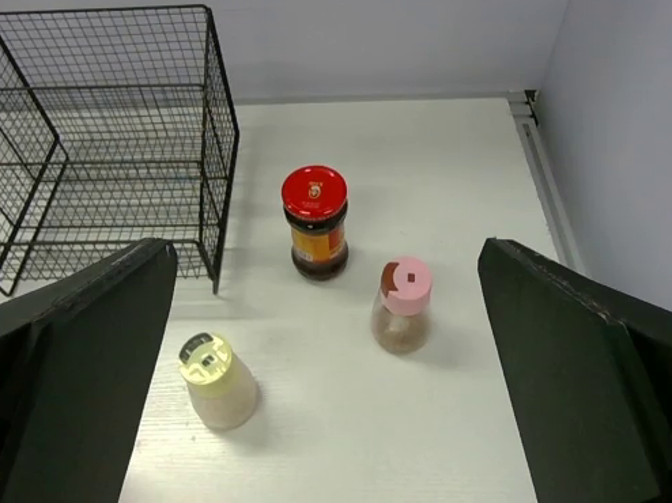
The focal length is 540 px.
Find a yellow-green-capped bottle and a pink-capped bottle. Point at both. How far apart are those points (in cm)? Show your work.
Yellow-green-capped bottle: pixel (214, 378), depth: about 44.5 cm
Pink-capped bottle: pixel (401, 307), depth: about 49.6 cm
Offset in the image plane: about 17.0 cm
Depth offset = 49.6 - 44.5 = 5.1 cm
Total distance = sqrt(offset in the image plane^2 + depth offset^2) = sqrt(17.0^2 + 5.1^2) = 17.7 cm
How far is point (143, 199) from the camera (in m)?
0.707
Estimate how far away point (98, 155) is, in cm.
76.3
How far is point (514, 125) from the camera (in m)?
0.771
